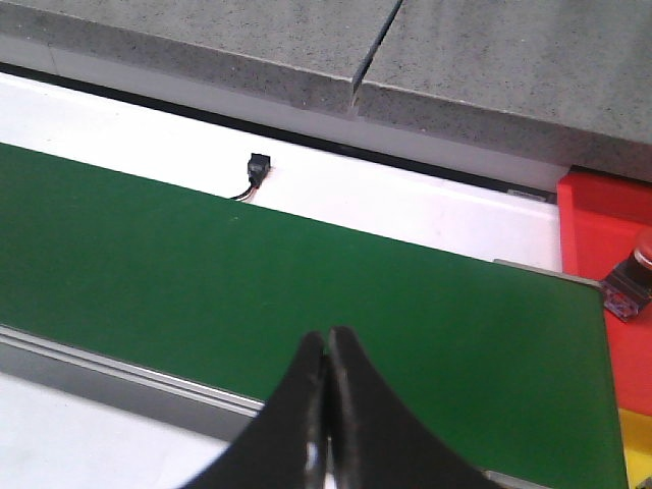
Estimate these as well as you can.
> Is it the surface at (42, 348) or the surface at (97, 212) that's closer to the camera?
Pretty sure it's the surface at (42, 348).
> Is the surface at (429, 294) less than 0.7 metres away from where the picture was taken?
Yes
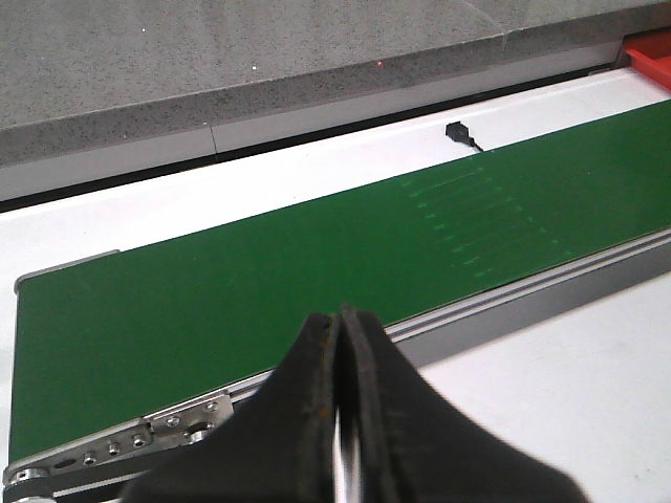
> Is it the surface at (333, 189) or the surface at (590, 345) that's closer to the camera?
Pretty sure it's the surface at (590, 345).
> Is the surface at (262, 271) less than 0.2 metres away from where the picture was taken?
No
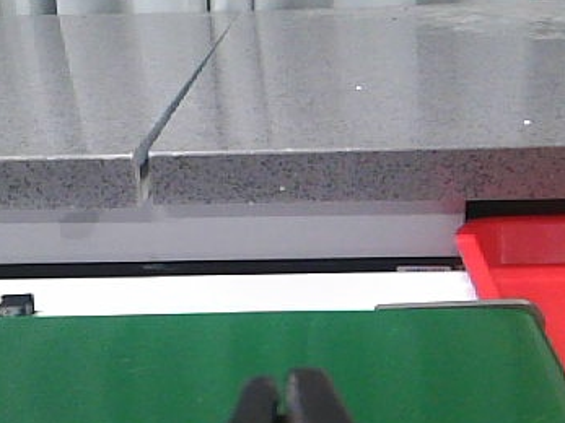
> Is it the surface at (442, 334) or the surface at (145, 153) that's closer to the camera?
Pretty sure it's the surface at (442, 334).
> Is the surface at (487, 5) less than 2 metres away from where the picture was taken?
Yes
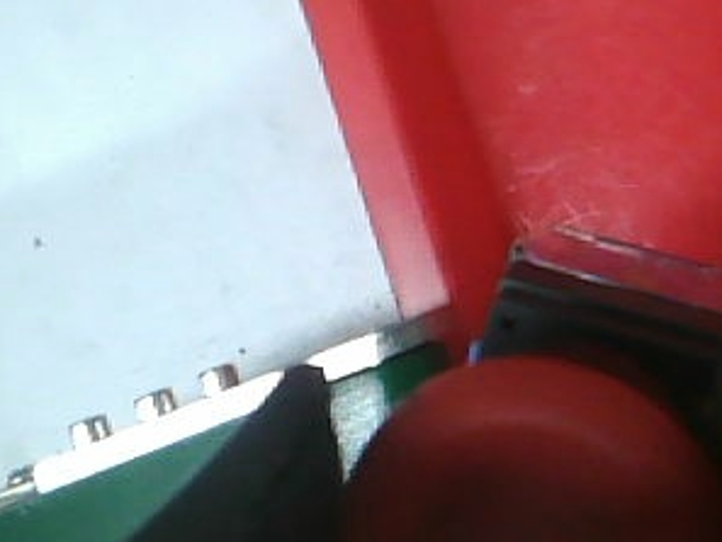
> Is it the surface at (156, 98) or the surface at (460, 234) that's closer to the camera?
Pretty sure it's the surface at (460, 234).
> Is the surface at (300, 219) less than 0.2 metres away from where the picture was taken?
No
